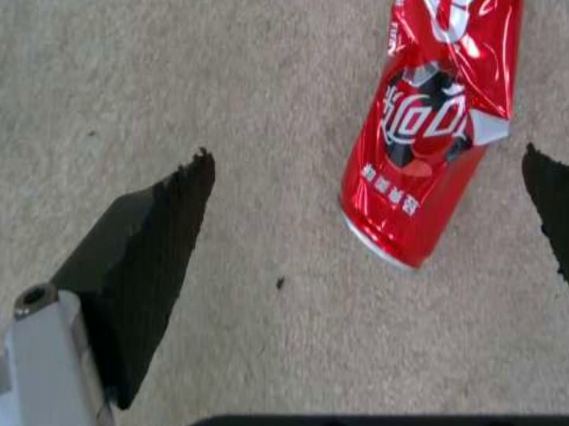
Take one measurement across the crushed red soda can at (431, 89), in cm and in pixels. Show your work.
Physical size ≈ 6.4 cm
Opposite edges: (382, 75), (511, 112)
Apparent size = sqrt((511 - 382)^2 + (112 - 75)^2) = 134 px
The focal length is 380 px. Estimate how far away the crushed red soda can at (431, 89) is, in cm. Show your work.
Distance from the camera = focal length * physical size / apparent size = 380 * 6.4 / 134 = 18.1 cm
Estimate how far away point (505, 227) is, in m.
0.209
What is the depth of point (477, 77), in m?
0.181
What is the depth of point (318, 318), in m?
0.221
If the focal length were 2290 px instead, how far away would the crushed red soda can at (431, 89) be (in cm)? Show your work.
Distance from the camera = focal length * physical size / apparent size = 2290 * 6.4 / 134 = 109.4 cm
